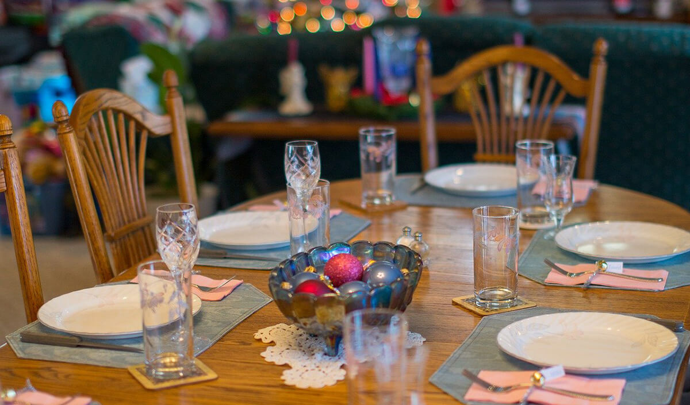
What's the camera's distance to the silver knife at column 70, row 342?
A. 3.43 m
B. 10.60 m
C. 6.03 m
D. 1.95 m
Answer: D. 1.95 m
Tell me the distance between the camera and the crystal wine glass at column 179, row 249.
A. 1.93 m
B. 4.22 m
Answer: A. 1.93 m
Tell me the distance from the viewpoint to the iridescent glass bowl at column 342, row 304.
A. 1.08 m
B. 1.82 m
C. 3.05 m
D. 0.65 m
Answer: B. 1.82 m
